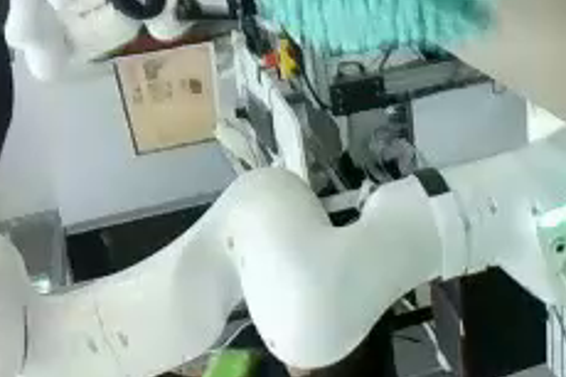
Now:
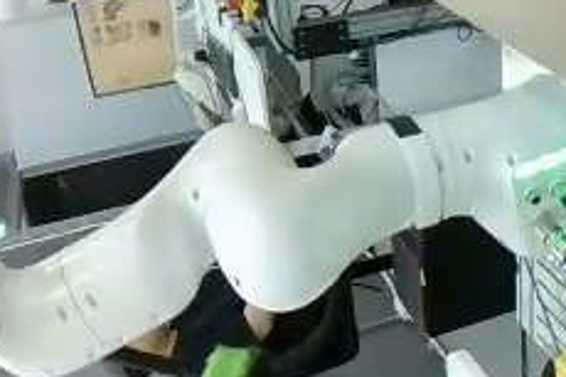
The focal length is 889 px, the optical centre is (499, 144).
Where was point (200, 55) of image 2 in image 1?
[241, 112]
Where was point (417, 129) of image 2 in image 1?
[443, 181]
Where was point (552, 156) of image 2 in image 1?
out of view
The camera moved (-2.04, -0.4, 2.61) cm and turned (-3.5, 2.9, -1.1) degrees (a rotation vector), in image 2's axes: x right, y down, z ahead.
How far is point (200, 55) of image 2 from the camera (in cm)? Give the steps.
In image 1: (241, 112)
Lens distortion: too large to triangulate
Estimated depth ≈ 284.2 cm
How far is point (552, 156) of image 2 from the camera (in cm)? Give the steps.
In image 1: out of view, so can't triangulate
Estimated depth ≈ 91.0 cm
